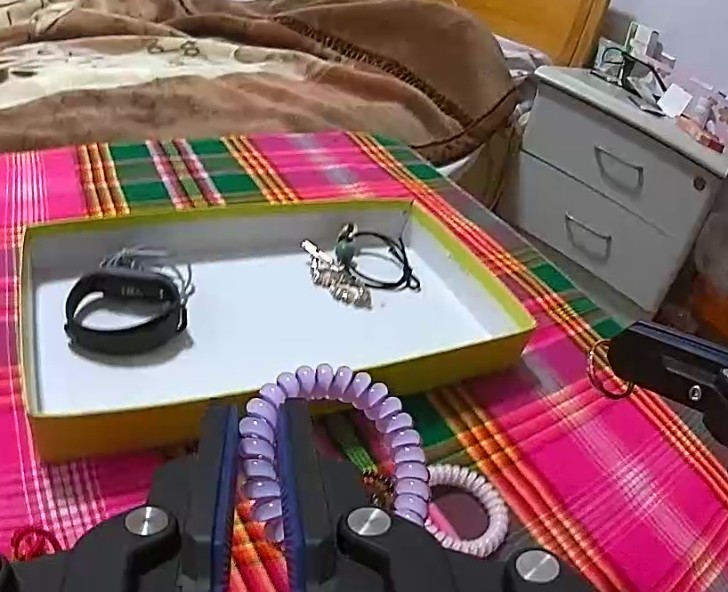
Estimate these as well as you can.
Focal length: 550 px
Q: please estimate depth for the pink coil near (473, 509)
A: 247 millimetres, roughly.
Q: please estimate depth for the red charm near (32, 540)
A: 169 millimetres, roughly.
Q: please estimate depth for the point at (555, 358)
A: 358 millimetres, roughly.
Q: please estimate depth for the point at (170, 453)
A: 228 millimetres, roughly.
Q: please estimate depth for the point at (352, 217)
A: 396 millimetres, roughly.
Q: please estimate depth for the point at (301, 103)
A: 792 millimetres, roughly.
